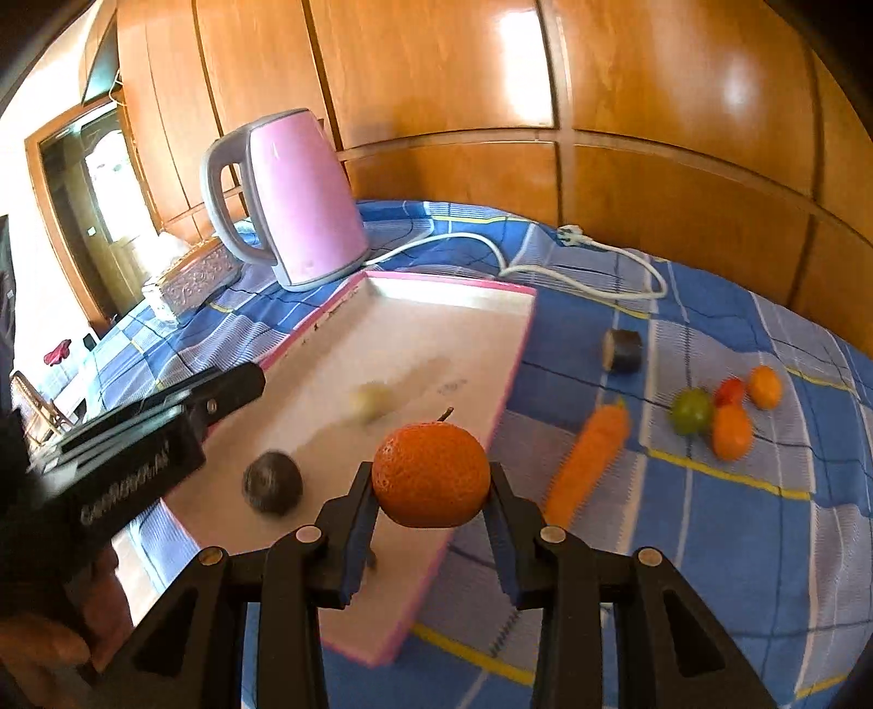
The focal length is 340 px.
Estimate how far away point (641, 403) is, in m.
0.213
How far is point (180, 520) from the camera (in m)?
0.172
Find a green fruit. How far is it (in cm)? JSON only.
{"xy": [692, 404], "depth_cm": 17.4}
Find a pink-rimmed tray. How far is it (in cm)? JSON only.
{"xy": [443, 341], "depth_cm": 28.7}
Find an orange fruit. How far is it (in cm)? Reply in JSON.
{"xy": [431, 473], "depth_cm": 9.3}
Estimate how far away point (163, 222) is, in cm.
97.1
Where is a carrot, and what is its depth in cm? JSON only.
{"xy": [601, 439], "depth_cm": 17.2}
